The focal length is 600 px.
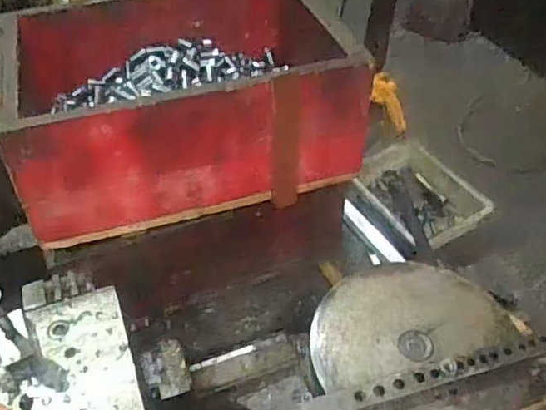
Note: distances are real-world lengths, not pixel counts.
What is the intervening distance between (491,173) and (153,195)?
5.560 feet

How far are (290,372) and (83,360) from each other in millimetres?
197

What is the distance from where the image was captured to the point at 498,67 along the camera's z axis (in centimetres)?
213.4

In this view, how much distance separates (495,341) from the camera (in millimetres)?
557

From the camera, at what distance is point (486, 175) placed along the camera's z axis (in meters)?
2.059

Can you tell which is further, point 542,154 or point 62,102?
point 542,154

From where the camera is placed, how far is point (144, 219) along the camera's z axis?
614mm

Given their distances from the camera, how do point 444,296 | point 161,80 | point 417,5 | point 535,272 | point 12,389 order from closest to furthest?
point 12,389 < point 444,296 < point 161,80 < point 535,272 < point 417,5

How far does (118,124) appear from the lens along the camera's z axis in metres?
0.536

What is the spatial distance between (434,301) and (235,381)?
207 millimetres

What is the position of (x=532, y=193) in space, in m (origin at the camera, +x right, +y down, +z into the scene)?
(0.812, -0.037, 1.908)

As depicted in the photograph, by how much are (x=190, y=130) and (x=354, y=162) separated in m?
0.192

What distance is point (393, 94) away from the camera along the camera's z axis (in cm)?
98.0

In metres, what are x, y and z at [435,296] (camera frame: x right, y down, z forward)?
(0.159, 0.090, 0.593)

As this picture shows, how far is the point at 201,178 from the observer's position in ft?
1.994

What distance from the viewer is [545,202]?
6.235 feet

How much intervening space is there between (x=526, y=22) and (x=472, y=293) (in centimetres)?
172.6

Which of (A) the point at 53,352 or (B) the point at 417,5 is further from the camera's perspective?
(B) the point at 417,5

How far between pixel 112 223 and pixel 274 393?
234mm

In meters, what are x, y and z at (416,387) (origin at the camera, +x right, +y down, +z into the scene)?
(0.123, 0.158, 0.522)

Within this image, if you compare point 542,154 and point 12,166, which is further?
point 542,154

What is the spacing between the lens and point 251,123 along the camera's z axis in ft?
1.922

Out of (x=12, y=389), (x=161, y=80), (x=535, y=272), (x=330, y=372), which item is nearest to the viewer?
(x=12, y=389)
